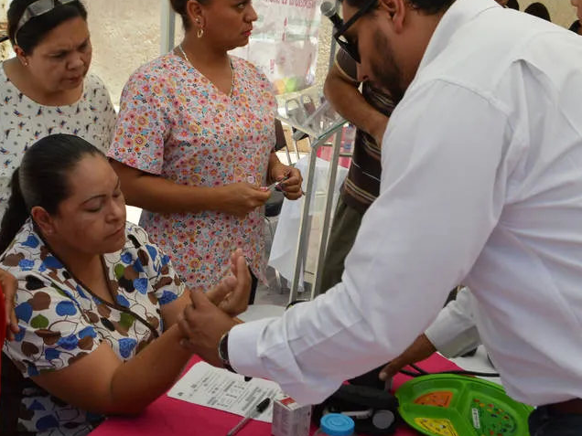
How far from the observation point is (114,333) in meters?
1.71

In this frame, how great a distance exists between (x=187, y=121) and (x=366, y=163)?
25.4 inches

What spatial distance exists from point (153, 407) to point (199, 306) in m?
0.26

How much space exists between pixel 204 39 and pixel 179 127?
0.33m

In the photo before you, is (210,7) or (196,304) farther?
(210,7)

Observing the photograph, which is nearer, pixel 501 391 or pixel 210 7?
pixel 501 391

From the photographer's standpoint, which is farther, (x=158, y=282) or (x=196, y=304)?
(x=158, y=282)

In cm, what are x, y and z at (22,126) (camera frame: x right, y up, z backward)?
(-84, 29, -224)

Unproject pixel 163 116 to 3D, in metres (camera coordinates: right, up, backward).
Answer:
(-0.38, 0.30, -2.16)

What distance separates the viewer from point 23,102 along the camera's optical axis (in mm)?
2263

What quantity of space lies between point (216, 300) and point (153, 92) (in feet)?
2.68

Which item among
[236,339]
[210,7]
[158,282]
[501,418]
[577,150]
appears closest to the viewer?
[577,150]

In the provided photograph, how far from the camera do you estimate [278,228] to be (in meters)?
4.25

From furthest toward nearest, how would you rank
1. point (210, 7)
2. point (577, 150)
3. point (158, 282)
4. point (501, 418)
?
point (210, 7) > point (158, 282) > point (501, 418) > point (577, 150)

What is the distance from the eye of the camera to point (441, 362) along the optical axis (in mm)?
1879

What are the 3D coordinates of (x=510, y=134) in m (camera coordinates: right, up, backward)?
(0.31, 0.12, -1.06)

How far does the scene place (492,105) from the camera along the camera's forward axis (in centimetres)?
104

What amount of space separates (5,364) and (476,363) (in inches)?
45.7

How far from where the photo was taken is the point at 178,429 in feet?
4.85

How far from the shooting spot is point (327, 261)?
2.71 meters

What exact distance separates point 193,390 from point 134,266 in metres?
0.40

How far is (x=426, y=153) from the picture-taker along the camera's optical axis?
1044 mm

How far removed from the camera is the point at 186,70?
2275 mm
